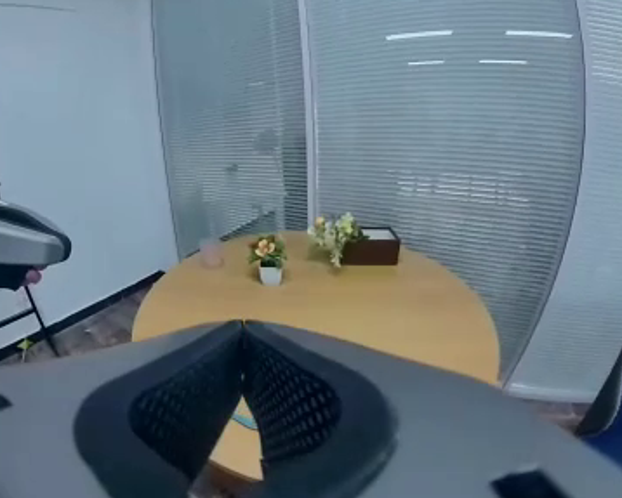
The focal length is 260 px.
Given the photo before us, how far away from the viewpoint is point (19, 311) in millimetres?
956

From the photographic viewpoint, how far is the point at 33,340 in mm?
1087

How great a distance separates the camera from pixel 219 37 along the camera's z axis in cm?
104.3

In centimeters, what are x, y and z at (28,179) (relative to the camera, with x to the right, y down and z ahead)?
(-155.2, -32.0, 90.1)

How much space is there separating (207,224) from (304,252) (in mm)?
868

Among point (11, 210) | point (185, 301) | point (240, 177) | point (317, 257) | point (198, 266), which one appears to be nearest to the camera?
point (11, 210)

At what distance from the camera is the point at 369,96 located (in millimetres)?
956

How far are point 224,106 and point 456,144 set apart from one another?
1116 mm

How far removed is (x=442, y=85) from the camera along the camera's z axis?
844 millimetres

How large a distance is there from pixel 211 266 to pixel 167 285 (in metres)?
0.172

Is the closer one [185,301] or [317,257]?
[185,301]

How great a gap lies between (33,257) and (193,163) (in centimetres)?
150.2

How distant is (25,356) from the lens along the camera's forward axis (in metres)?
1.008

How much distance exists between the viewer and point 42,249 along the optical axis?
0.485 feet

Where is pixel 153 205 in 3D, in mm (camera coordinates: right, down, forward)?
(-1151, -294, 1687)

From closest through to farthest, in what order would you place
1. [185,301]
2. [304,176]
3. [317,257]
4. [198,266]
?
[185,301] → [198,266] → [317,257] → [304,176]

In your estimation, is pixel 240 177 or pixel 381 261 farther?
pixel 240 177

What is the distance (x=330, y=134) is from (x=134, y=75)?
1.477 metres

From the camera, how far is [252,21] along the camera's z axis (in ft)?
3.134

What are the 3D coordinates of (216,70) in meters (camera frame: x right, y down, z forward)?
(-0.478, -0.959, 1.135)

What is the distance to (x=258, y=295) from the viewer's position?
776 millimetres

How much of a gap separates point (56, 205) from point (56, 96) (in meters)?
0.681

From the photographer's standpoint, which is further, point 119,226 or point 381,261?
point 119,226
